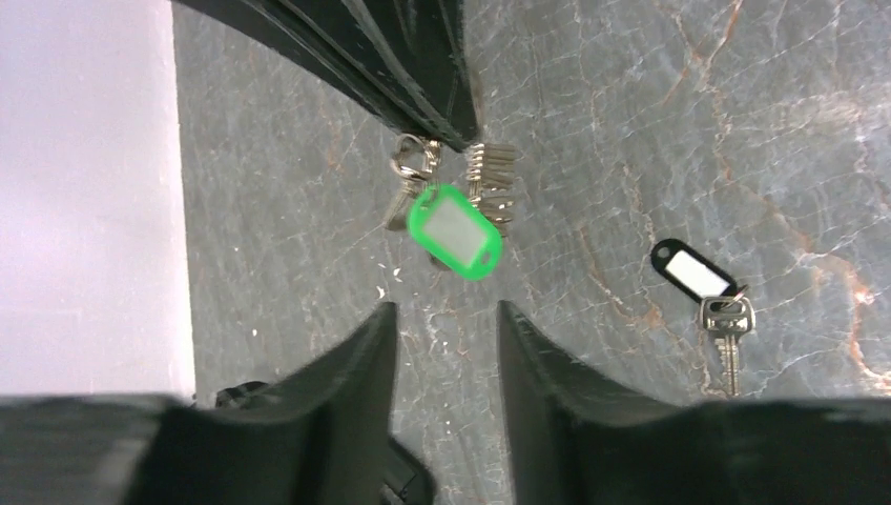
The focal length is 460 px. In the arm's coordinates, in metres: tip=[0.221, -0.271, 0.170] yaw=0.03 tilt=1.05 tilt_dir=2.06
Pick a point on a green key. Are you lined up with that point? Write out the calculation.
Green key: at (450, 226)
Where the gripper would land if it went straight down: (608, 284)
Gap right in the image ≈ 0.006 m, ignoring height (the point only appears left of the landing spot because of the viewpoint)
Gap up in the image ≈ 0.027 m
Image right, in the arm's axes = (cos(yaw), sin(yaw)) = (cos(0.03), sin(0.03)) = (1.000, 0.030)
Image up, in the arm's axes = (-sin(yaw), cos(yaw)) = (-0.030, 1.000)
Move = gap right × image right + gap up × image up = 0.006 × (1.000, 0.030) + 0.027 × (-0.030, 1.000) = (0.005, 0.027) m
Target = tip + move = (0.221, -0.271) + (0.005, 0.027) = (0.226, -0.244) m
Length of the move = √(0.005² + 0.027²) = 0.027 m
Lined up (within 0.02 m)? 0.027 ≥ 0.02, so no
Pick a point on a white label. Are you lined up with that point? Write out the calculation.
White label: at (691, 273)
Where the gripper would land if it went straight down: (608, 284)
Gap right in the image ≈ 0.045 m
Gap up in the image ≈ 0.009 m
Image right, in the arm's axes = (cos(yaw), sin(yaw)) = (cos(0.03), sin(0.03)) = (1.000, 0.030)
Image up, in the arm's axes = (-sin(yaw), cos(yaw)) = (-0.030, 1.000)
Move = gap right × image right + gap up × image up = 0.045 × (1.000, 0.030) + 0.009 × (-0.030, 1.000) = (0.045, 0.010) m
Target = tip + move = (0.221, -0.271) + (0.045, 0.010) = (0.266, -0.261) m
Length of the move = √(0.045² + 0.010²) = 0.046 m
Lined up (within 0.02 m)? 0.046 ≥ 0.02, so no
